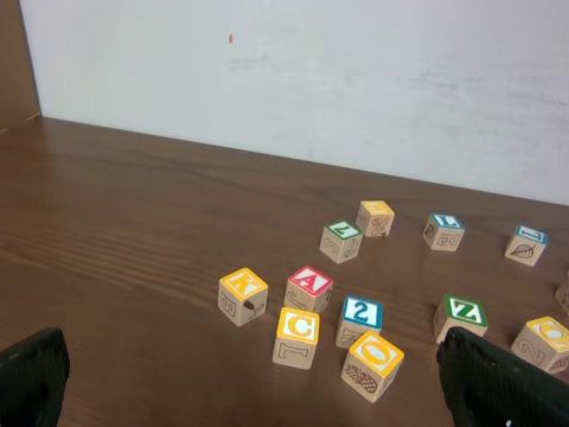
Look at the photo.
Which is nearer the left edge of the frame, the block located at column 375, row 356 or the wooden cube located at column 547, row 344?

The block.

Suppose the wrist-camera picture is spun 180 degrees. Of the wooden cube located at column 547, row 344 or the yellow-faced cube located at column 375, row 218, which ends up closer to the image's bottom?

The yellow-faced cube.

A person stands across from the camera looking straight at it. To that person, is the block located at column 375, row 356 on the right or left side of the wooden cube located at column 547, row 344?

Right.

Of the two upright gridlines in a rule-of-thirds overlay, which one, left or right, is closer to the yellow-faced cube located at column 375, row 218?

Right.

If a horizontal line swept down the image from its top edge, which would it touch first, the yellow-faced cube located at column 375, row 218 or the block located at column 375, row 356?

The yellow-faced cube.

